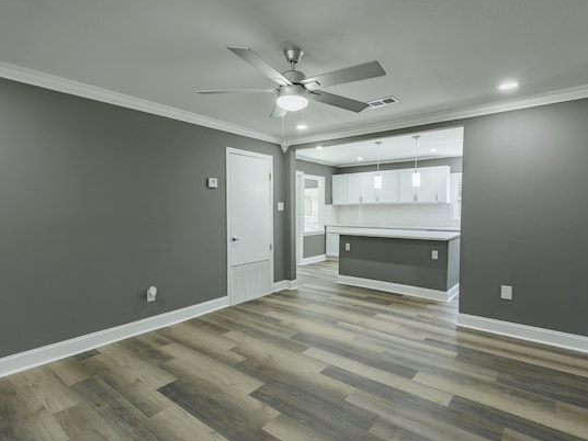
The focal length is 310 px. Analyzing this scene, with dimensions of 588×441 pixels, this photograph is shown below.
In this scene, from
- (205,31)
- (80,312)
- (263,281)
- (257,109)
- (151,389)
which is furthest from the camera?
(263,281)

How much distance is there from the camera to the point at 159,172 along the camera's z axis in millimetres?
3584

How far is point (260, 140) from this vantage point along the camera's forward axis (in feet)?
15.8

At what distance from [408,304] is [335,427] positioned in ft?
9.25

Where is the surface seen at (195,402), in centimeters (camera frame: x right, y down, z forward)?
(-70, 130, 223)

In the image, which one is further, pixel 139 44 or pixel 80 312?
pixel 80 312

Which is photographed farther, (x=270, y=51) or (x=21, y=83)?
(x=21, y=83)

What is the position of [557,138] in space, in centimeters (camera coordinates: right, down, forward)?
(259, -80, 305)

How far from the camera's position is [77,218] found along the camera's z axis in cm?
297

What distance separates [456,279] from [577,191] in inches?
93.0

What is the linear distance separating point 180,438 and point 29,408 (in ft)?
3.86

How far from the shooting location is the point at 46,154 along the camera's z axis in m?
2.79

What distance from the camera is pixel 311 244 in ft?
26.2

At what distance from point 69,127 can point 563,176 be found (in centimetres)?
471

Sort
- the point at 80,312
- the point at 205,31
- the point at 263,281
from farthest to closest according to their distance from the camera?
the point at 263,281
the point at 80,312
the point at 205,31

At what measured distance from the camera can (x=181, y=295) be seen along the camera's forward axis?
151 inches

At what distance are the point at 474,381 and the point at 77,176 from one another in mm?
3893

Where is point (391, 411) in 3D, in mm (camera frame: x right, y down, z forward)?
(656, 1292, 2093)

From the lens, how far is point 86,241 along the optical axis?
303 centimetres

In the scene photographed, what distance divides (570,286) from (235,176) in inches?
158

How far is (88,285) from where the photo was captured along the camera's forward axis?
120 inches

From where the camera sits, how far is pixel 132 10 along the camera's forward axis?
181 cm

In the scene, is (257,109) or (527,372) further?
(257,109)
